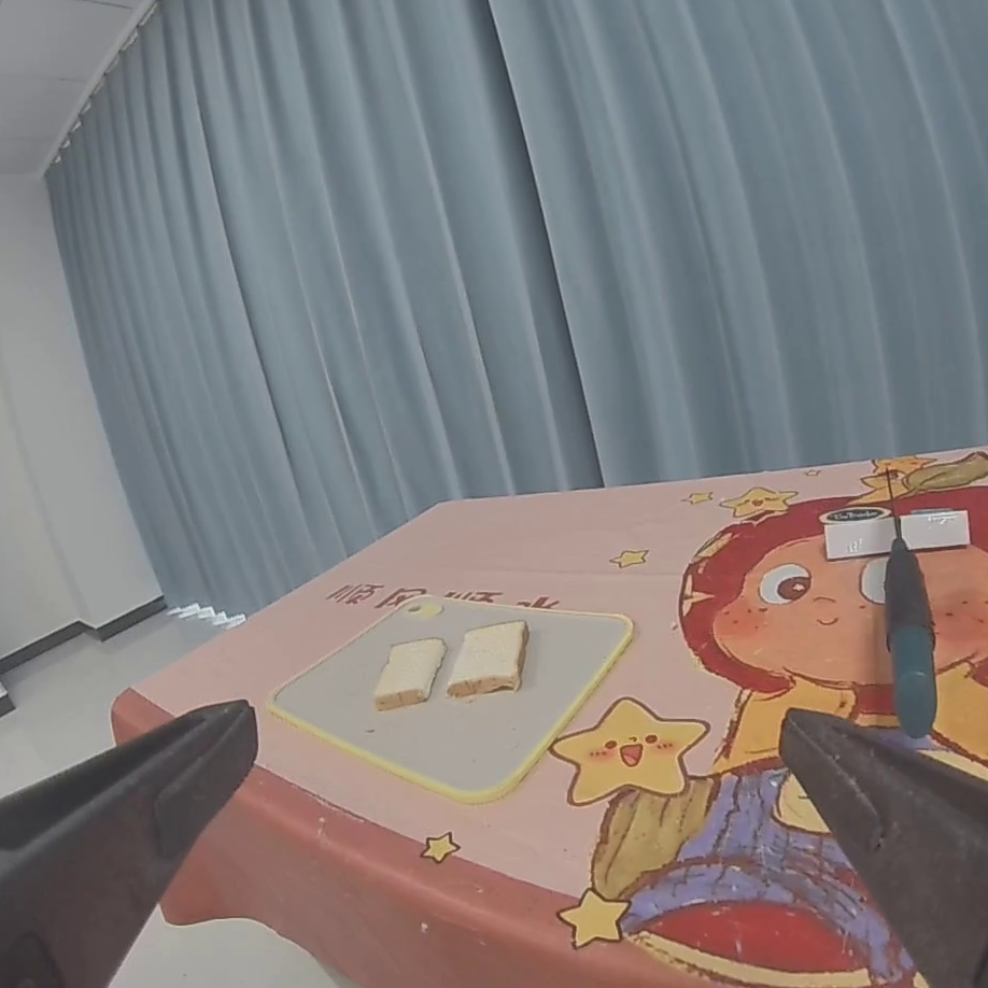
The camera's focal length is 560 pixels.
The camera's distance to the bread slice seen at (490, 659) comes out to 15.5 in.
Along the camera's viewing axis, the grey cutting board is 12.4 in out.
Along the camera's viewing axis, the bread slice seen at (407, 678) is 15.4 in out.
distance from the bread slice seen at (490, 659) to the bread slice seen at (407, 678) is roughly 2.5 in
